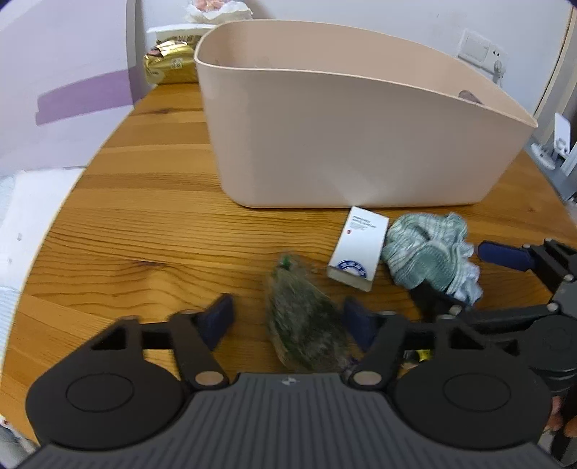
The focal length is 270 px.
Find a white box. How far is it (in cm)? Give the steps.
Location: (355, 258)
Edge pixels: (338, 241), (380, 255)
Size in pixels = sqrt((380 - 338)**2 + (255 - 241)**2) = 44 px
Actual size ~ 3.1 cm
Depth = focal length * actual size / size in pixels = 270 * 3.1 / 44 = 19.0 cm
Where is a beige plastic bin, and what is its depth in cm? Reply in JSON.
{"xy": [319, 114], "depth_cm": 13.5}
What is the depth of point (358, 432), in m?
0.042
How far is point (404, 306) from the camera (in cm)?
17.3
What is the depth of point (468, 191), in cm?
21.1
